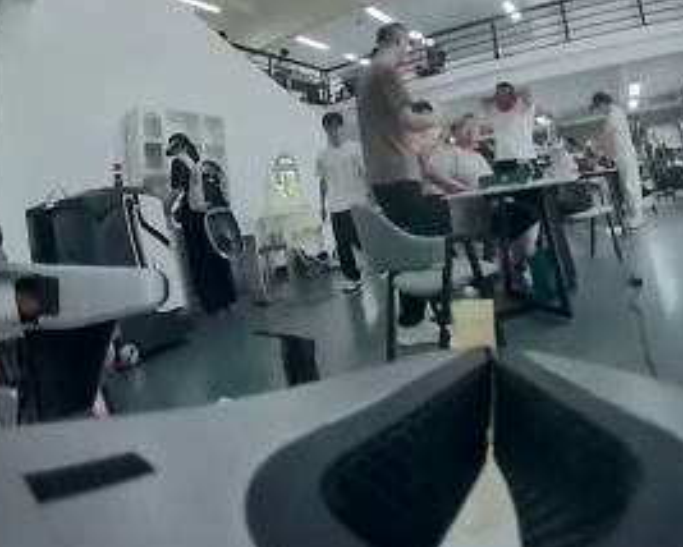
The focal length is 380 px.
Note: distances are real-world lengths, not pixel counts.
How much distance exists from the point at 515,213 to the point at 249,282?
3.193 m

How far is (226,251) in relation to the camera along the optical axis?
4.146m

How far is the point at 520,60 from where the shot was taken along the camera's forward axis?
5.005 metres

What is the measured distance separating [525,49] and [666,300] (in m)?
5.387

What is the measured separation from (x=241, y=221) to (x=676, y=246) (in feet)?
14.708

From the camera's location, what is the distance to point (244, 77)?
467.4 cm

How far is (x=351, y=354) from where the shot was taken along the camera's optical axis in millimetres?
2320

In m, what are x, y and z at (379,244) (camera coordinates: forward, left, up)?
(1.474, -0.138, 0.106)

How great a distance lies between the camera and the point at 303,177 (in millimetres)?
5586

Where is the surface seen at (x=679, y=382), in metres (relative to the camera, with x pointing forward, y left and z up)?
(1.026, -1.090, -0.466)

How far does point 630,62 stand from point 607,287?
4.635 meters

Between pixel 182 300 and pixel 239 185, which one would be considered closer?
pixel 182 300

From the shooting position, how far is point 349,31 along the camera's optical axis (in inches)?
314.37

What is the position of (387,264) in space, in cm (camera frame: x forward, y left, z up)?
(150.6, -17.0, 3.1)

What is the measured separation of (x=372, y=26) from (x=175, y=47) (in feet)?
17.748

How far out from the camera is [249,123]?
4781mm

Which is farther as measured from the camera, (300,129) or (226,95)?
(300,129)

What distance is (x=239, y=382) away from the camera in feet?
7.483

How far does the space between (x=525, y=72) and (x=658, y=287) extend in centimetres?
478.7

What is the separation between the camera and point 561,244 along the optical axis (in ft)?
6.190
